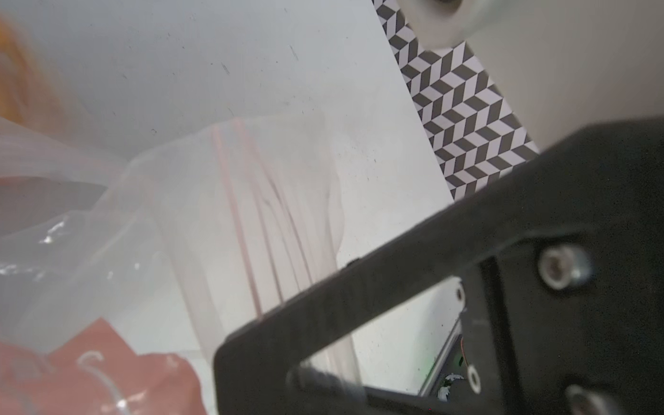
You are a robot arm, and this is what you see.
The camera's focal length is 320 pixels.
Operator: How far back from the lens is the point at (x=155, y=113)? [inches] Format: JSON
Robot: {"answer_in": 9.3}
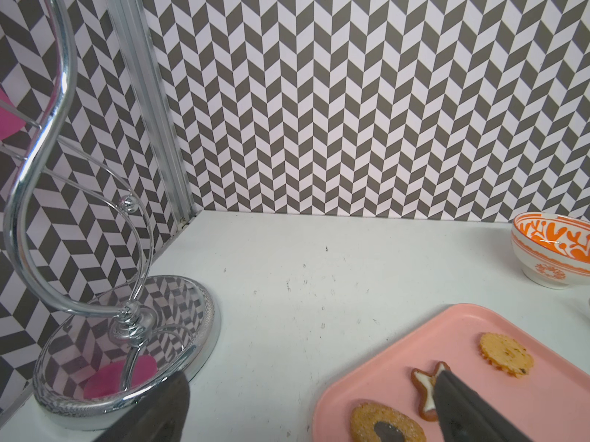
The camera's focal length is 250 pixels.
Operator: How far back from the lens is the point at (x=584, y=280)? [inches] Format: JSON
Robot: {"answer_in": 11.1}
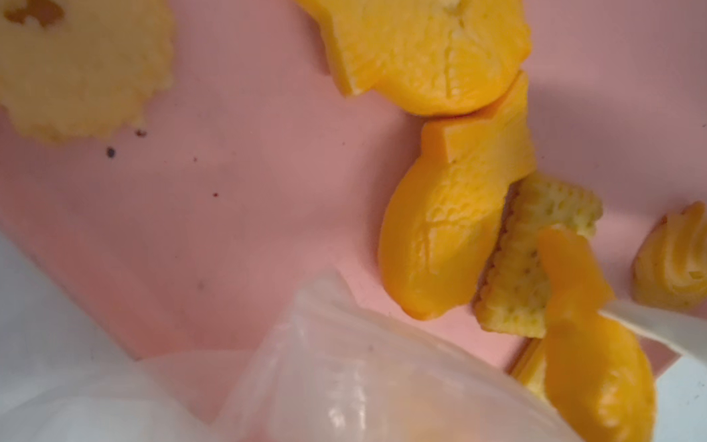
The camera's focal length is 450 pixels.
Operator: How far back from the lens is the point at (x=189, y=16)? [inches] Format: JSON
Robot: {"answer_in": 3.7}
